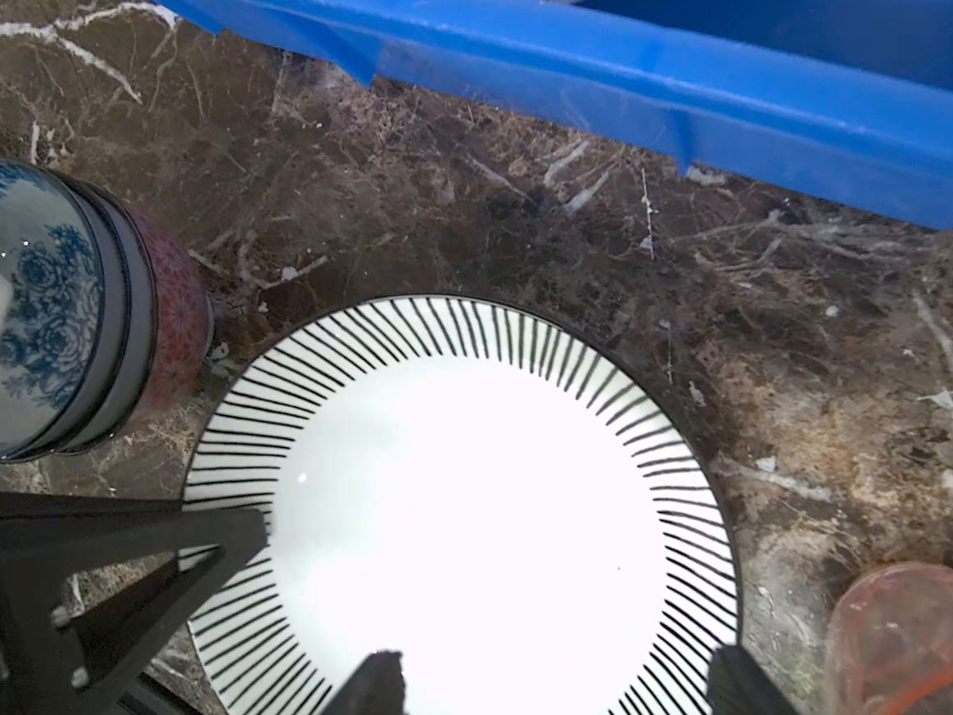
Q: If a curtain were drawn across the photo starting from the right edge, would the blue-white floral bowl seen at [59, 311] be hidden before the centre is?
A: no
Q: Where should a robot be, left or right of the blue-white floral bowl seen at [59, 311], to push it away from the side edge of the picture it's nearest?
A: left
